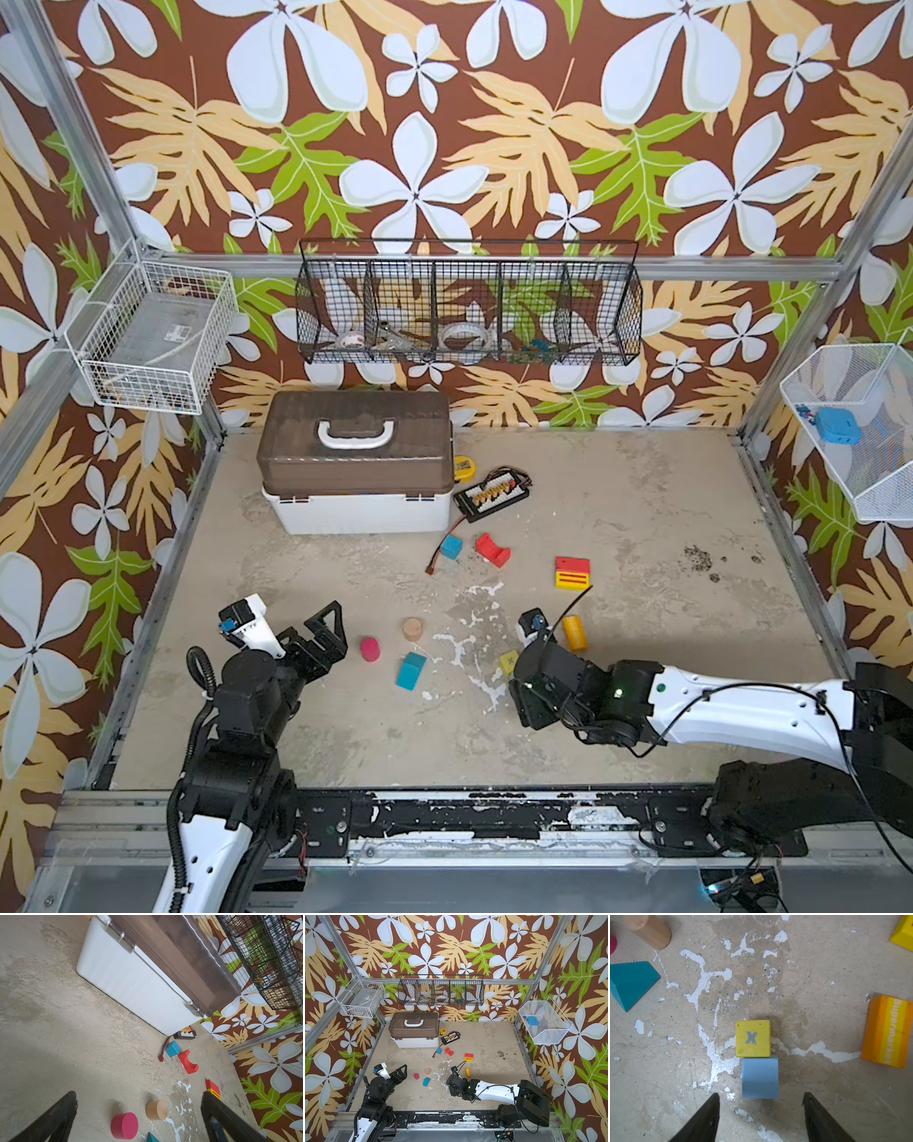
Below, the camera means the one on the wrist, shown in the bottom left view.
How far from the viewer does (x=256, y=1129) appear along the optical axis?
61.3cm

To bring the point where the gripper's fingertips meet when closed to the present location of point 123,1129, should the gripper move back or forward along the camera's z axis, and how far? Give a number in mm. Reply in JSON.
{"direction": "forward", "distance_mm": 78}

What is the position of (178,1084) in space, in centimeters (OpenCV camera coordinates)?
(7.1, 14.1, 35.4)

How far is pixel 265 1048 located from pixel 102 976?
999 mm

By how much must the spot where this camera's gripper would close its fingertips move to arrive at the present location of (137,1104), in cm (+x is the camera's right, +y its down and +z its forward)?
(-1.7, 8.3, 14.4)

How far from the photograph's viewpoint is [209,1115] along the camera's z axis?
90 mm

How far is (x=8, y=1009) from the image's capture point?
156mm

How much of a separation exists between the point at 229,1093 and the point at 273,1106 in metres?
0.309

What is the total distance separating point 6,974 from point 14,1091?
163 millimetres

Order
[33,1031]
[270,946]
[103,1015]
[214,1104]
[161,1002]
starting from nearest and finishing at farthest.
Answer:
[214,1104]
[33,1031]
[103,1015]
[161,1002]
[270,946]

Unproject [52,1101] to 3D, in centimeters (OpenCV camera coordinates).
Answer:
(-12.7, 8.7, 15.0)

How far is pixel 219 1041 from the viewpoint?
907 millimetres

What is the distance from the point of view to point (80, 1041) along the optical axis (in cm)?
21.0

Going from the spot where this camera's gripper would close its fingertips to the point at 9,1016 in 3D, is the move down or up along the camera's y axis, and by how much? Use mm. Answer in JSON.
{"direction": "up", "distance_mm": 65}

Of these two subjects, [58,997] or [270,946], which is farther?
[270,946]

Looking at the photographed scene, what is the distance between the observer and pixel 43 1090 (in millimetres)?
148

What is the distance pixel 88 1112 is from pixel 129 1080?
0.087 metres

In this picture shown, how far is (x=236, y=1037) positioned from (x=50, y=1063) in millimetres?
987

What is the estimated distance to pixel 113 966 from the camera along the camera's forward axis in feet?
0.812

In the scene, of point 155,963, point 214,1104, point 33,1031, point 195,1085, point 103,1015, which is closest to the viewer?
point 214,1104

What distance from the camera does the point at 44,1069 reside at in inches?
6.22

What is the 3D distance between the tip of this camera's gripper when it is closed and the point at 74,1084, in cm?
13.4

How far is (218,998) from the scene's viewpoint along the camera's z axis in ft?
0.998

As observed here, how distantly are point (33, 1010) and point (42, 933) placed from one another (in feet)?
0.627

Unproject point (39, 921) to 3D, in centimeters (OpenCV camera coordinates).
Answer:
(-25.3, -22.4, 25.8)

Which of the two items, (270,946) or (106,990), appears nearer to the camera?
(106,990)

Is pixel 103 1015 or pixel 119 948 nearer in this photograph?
pixel 119 948
